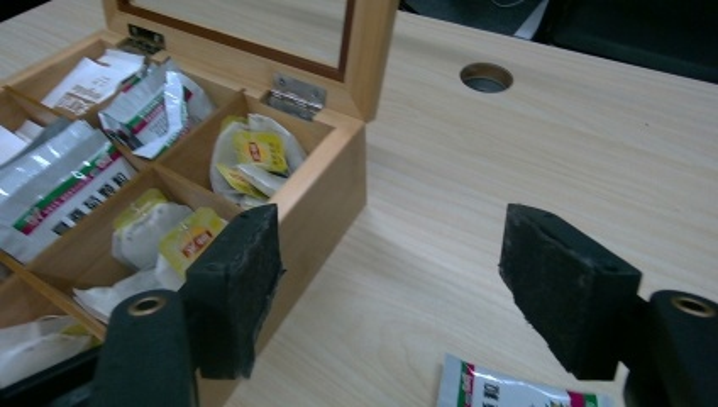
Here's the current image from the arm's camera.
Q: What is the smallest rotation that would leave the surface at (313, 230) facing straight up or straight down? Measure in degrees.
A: approximately 90°
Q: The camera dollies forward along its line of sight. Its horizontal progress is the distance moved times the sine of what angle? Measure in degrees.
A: approximately 38°
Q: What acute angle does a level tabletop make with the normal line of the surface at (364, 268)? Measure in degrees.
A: approximately 90°
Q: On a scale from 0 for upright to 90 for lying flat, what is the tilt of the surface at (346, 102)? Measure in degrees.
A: approximately 26°
